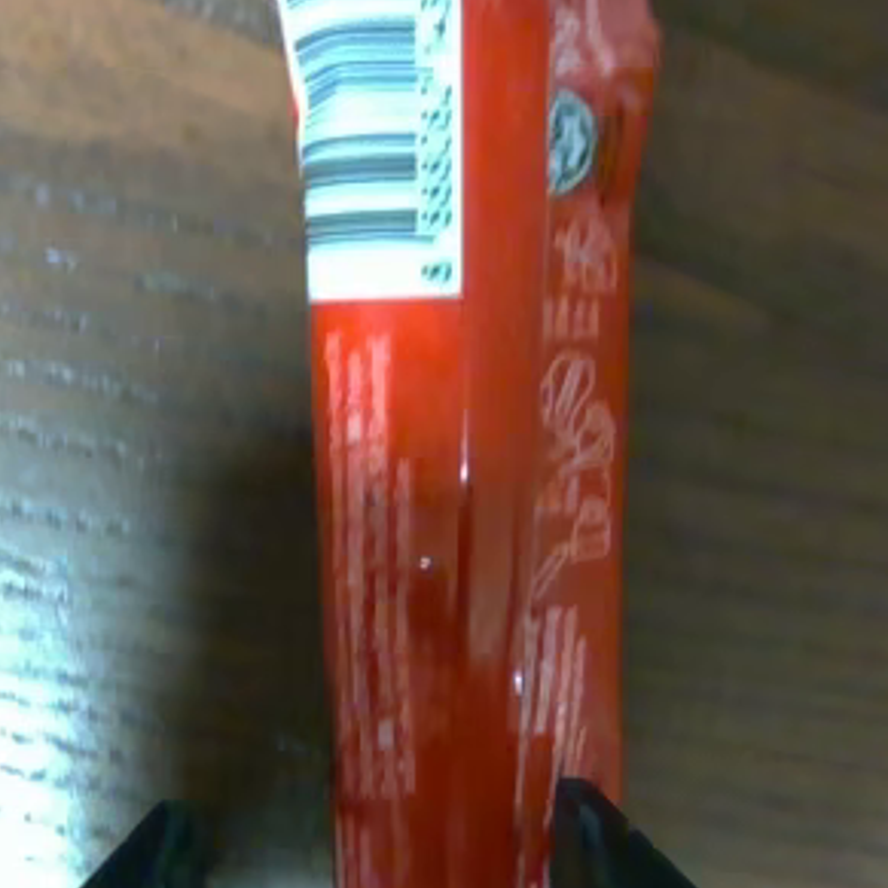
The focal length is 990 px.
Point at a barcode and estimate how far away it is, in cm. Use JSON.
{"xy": [370, 19], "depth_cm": 7.5}
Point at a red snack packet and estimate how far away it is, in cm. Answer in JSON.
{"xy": [471, 71], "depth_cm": 7.5}
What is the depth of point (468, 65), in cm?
7.5
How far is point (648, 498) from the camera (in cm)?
9.7
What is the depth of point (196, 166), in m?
0.091
